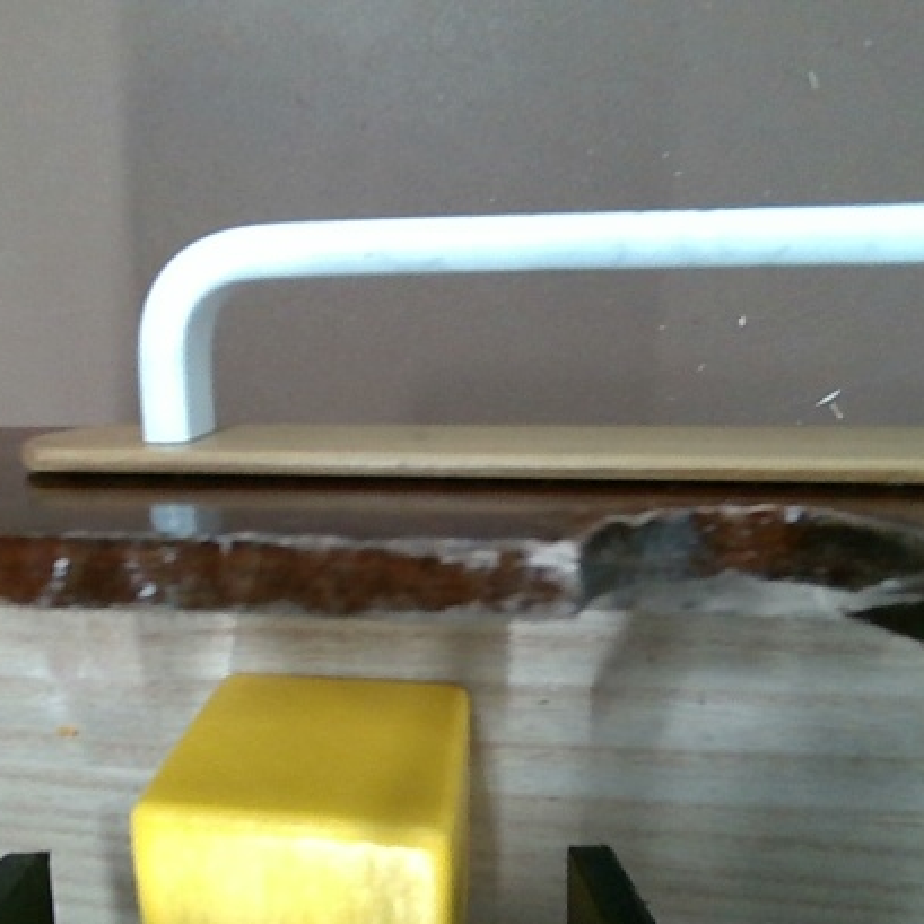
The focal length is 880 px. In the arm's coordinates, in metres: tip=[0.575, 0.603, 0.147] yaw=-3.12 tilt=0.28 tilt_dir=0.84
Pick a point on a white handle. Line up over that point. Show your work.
White handle: at (545, 251)
Going straight down, the gripper lands at: (311, 863)
Error right in the image ≈ 0.038 m
Error up in the image ≈ 0.108 m
Image right, in the arm's axes = (cos(yaw), sin(yaw)) = (cos(-3.12), sin(-3.12)) = (-1.000, -0.022)
Image up, in the arm's axes = (-sin(yaw), cos(yaw)) = (0.022, -1.000)
Move = error right × image right + error up × image up = 0.038 × (-1.000, -0.022) + 0.108 × (0.022, -1.000) = (-0.036, -0.109) m
New position = tip + move = (0.575, 0.603) + (-0.036, -0.109) = (0.539, 0.494) m
Length of the move = √((-0.036)² + (-0.109)²) = 0.115 m
Already lined up (within 0.02 m)? 0.115 ≥ 0.02, so no
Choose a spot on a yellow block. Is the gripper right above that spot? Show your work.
Yellow block: at (301, 907)
Going straight down, the gripper lands at: (311, 863)
Error right in the image ≈ 0.006 m
Error up in the image ≈ 0.016 m (as if seen from straight overhead; perspective puts the point's pixel below the landing spot)
Image right, in the arm's axes = (cos(yaw), sin(yaw)) = (cos(-3.12), sin(-3.12)) = (-1.000, -0.022)
Image up, in the arm's axes = (-sin(yaw), cos(yaw)) = (0.022, -1.000)
Move = error right × image right + error up × image up = 0.006 × (-1.000, -0.022) + 0.016 × (0.022, -1.000) = (-0.006, -0.016) m
New position = tip + move = (0.575, 0.603) + (-0.006, -0.016) = (0.569, 0.587) m
Length of the move = √((-0.006)² + (-0.016)²) = 0.017 m
Lined up (within 0.02 m)? 0.017 < 0.02, so yes
